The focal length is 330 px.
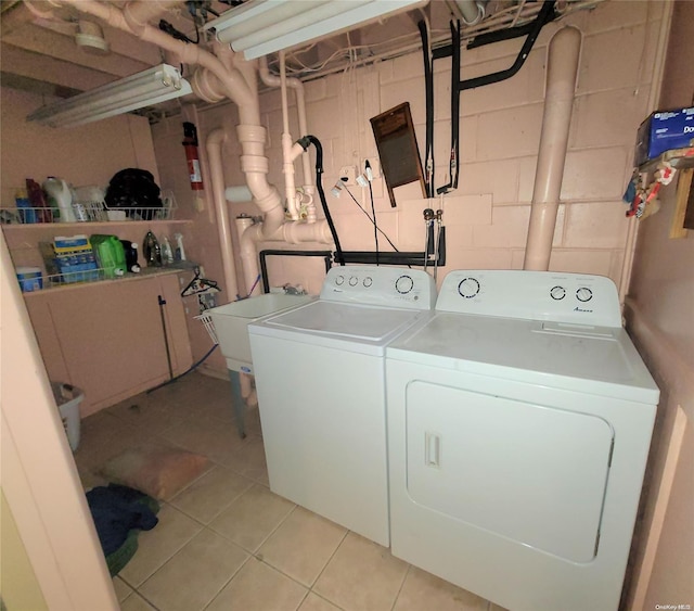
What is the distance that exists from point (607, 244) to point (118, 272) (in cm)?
317

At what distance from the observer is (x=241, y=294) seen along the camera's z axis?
2.80m

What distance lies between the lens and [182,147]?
9.21ft

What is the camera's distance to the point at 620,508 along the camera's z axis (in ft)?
3.11

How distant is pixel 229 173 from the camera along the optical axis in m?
2.58

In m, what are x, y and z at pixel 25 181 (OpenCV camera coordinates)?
(-2.22, -0.85, 2.26)

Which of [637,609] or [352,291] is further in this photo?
[352,291]

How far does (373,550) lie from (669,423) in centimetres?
126

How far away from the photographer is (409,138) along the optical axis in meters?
1.81

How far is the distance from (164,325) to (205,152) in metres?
1.63

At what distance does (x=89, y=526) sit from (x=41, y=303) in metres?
2.46

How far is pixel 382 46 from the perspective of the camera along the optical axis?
180 centimetres

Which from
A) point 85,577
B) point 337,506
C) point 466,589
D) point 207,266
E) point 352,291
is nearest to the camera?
point 85,577

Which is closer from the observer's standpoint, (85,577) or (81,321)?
(85,577)

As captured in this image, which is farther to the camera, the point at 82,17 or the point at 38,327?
the point at 38,327

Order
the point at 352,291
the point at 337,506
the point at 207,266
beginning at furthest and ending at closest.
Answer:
the point at 207,266, the point at 352,291, the point at 337,506

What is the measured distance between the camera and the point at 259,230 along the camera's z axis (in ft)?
7.65

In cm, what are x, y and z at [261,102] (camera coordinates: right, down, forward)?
(-59, -140, 225)

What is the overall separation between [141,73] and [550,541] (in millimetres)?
2494

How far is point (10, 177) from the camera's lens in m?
2.21

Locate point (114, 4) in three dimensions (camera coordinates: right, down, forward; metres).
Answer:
(-0.89, -1.15, 1.25)

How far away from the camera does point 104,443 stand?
232 cm

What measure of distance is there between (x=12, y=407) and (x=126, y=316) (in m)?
2.72
